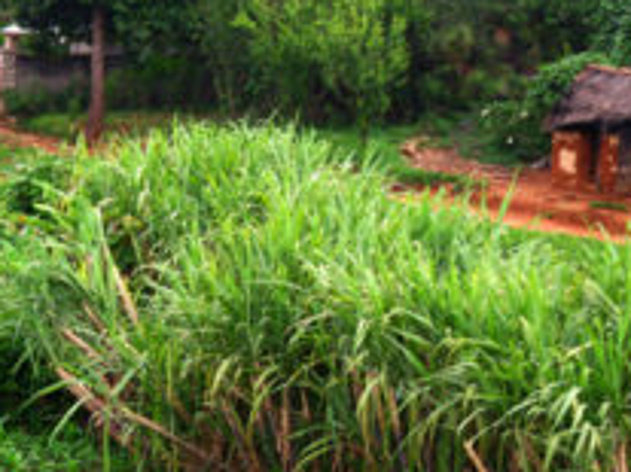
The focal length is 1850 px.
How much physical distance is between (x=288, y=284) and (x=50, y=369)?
96.2 inches

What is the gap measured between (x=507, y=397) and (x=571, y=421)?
0.32 metres

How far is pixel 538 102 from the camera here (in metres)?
26.1

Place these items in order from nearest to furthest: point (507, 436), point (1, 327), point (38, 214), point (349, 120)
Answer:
point (507, 436) → point (1, 327) → point (38, 214) → point (349, 120)

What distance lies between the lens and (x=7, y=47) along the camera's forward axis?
37.8m

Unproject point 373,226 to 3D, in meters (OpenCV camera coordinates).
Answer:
(0.30, -0.05, 10.61)

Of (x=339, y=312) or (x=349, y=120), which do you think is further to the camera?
(x=349, y=120)

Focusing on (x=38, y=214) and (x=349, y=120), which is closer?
(x=38, y=214)

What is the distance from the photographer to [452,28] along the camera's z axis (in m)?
30.4

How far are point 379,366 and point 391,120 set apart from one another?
852 inches

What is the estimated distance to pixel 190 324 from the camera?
32.5ft

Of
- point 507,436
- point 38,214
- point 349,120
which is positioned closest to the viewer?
point 507,436

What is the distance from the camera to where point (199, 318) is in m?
9.80

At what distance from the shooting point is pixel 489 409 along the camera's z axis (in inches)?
334

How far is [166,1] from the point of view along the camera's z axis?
3279 centimetres

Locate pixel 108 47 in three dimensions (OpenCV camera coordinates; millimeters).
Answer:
(-3962, -3625, 35276)

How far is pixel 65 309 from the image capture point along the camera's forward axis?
1134 centimetres

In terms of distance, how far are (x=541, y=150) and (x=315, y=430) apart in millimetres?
17654

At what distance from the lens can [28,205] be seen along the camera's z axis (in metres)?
15.5

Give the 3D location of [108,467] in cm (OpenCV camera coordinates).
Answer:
(-112, 126, 997)

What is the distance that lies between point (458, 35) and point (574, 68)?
451 cm

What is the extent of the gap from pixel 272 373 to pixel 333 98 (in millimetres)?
20906

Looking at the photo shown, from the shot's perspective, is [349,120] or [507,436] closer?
[507,436]
